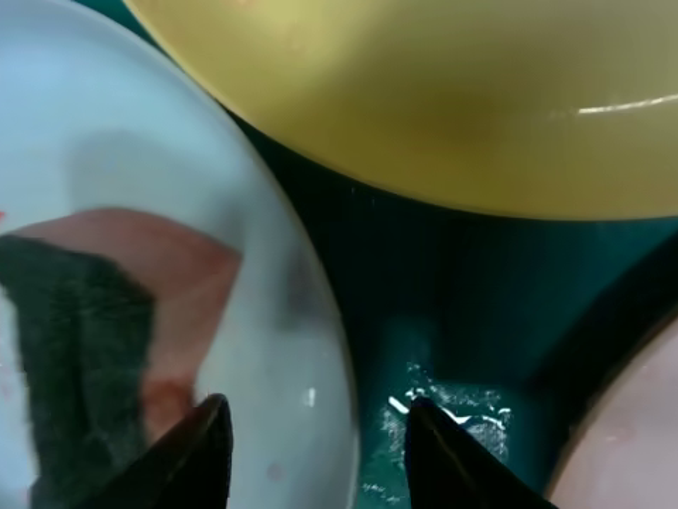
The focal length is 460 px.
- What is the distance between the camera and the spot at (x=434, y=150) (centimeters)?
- Roughly 9.5 centimeters
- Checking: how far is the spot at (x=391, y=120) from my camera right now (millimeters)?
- Roughly 97 millimeters
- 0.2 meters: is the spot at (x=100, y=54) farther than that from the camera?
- Nope
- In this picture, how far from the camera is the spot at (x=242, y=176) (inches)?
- Roughly 4.2 inches
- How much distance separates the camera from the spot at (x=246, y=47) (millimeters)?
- Roughly 94 millimeters
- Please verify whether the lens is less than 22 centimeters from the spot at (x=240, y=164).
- Yep
